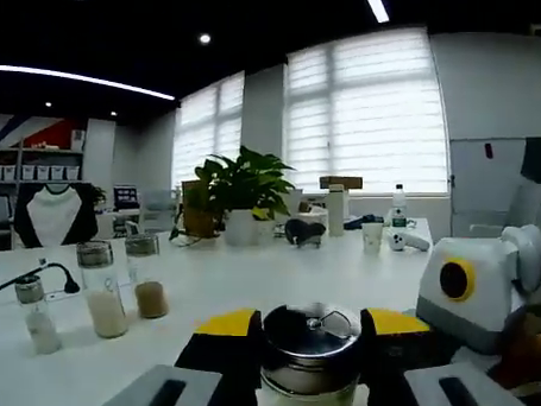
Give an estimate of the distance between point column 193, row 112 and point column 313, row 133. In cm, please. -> 229.6 centimetres
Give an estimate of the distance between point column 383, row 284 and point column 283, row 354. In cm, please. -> 42.7 centimetres
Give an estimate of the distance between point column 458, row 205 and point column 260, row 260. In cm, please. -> 162.4 centimetres
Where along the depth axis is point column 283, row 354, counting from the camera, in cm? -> 8.4 centimetres
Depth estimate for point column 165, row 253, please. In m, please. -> 0.759 metres
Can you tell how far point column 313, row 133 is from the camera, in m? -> 2.511 metres
